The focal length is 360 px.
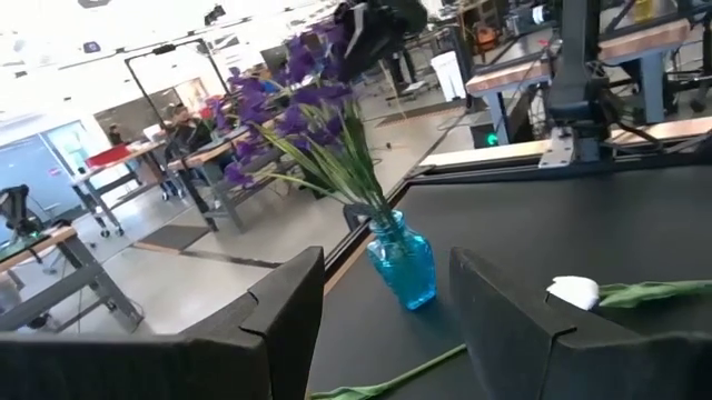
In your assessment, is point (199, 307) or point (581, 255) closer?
point (581, 255)

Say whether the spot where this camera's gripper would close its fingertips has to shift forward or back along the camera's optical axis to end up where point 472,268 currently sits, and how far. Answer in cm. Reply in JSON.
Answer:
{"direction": "back", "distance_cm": 2.1}

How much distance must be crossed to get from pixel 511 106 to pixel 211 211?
3787 mm

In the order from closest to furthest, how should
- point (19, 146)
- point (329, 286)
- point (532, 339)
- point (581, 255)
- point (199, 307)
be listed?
1. point (532, 339)
2. point (581, 255)
3. point (329, 286)
4. point (199, 307)
5. point (19, 146)

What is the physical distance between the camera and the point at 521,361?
6.9 cm

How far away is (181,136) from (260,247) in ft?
5.67

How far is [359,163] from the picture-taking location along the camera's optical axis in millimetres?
410

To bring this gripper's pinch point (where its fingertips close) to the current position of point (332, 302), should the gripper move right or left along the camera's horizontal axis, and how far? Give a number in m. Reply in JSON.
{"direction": "left", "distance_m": 0.053}

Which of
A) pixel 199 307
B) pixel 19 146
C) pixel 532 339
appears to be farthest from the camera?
pixel 19 146

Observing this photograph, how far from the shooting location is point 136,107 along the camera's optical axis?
14.822 ft

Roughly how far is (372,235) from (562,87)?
424 mm

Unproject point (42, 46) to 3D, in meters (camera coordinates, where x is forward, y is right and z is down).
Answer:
(3.982, -3.521, -1.761)

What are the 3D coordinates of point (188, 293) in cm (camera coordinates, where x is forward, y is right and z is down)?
(317.4, -150.5, 79.9)

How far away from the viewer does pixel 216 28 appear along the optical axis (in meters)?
4.64

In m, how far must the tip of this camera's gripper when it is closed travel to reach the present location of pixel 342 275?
0.55

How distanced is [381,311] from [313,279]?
46.1 centimetres

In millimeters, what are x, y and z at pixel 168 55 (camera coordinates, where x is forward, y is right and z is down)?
(4502, -2393, -1877)

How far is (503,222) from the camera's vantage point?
1.975 ft

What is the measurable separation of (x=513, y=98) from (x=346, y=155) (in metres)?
1.87

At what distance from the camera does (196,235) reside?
4.43 m

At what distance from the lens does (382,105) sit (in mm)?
5621

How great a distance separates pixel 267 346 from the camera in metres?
0.06

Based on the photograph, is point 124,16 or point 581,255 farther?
point 124,16

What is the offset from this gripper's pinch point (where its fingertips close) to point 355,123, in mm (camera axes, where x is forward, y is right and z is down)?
(288, -14, -107)

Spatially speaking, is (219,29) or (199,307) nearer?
(199,307)

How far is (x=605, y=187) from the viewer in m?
0.58

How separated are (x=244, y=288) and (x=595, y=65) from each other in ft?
9.27
